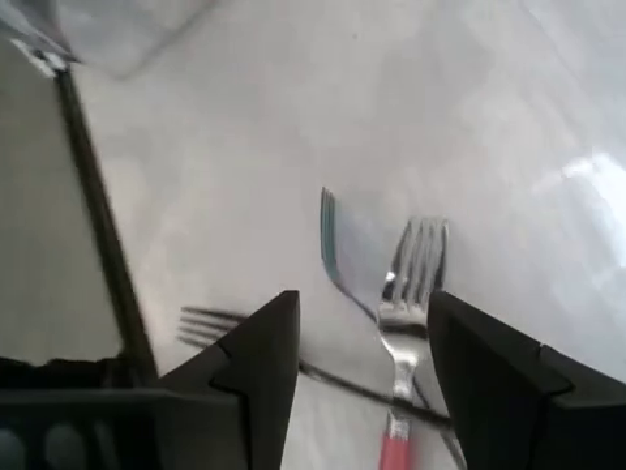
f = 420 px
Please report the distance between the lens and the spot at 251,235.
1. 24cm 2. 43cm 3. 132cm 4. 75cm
1
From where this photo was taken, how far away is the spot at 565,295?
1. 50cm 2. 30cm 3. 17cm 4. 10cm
3
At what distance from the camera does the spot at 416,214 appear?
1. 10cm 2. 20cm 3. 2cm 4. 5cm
2
